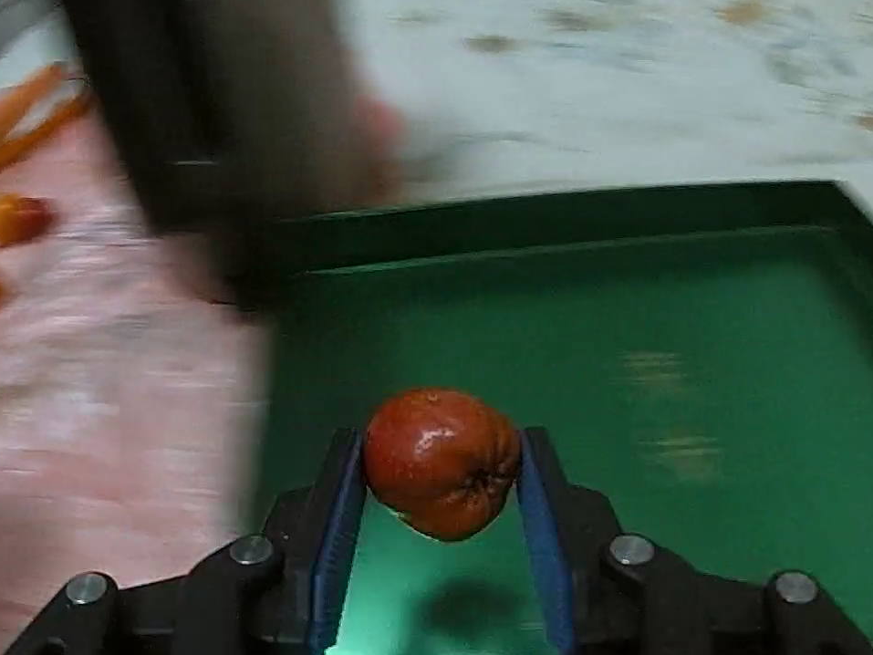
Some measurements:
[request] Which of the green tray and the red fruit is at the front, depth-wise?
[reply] Should be the red fruit.
